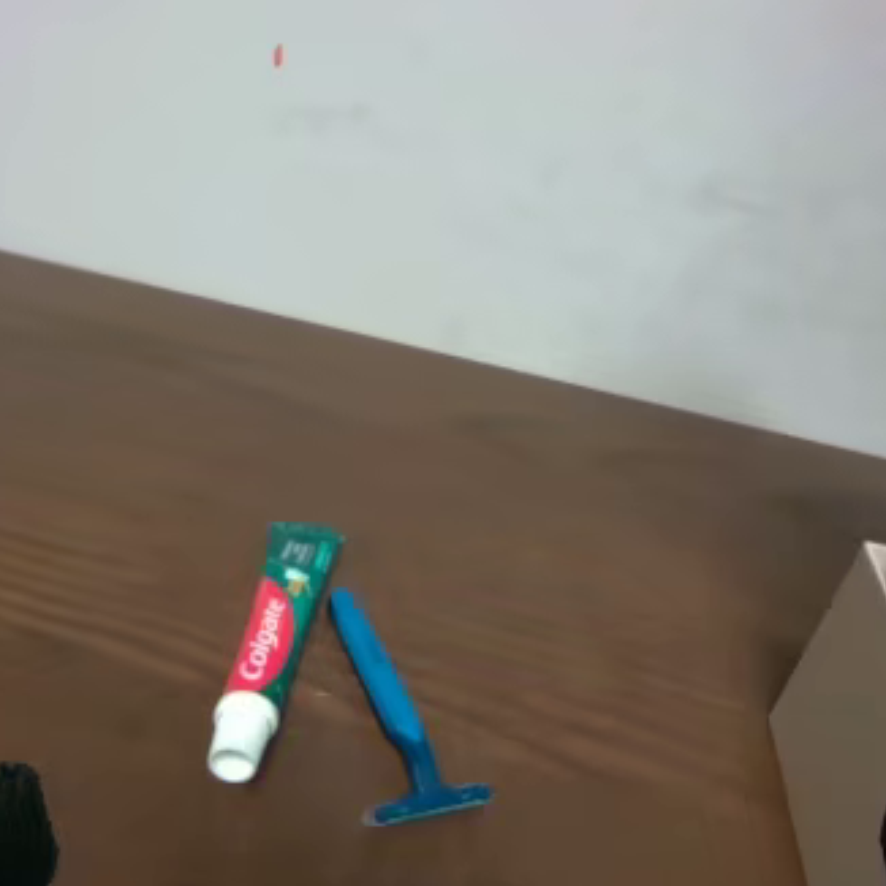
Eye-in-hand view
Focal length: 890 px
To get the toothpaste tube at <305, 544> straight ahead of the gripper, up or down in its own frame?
down
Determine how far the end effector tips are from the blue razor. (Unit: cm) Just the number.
20.9
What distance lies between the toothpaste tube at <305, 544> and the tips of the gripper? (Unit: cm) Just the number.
30.1
